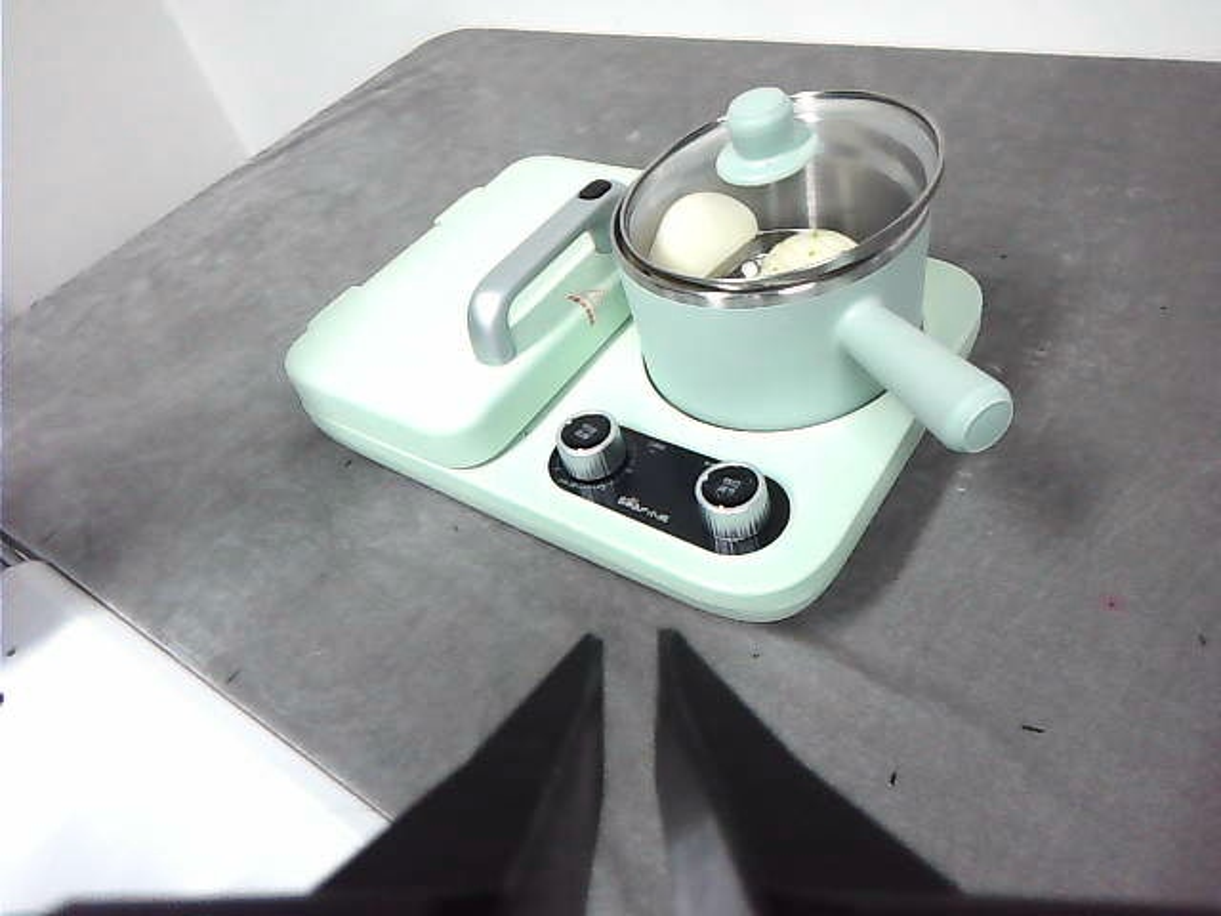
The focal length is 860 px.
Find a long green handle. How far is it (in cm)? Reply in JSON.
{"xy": [924, 373], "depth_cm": 35.2}
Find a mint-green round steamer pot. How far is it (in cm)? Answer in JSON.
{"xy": [771, 353], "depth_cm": 39.8}
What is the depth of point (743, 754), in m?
0.087
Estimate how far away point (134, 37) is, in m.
1.376
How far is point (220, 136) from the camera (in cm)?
154.3
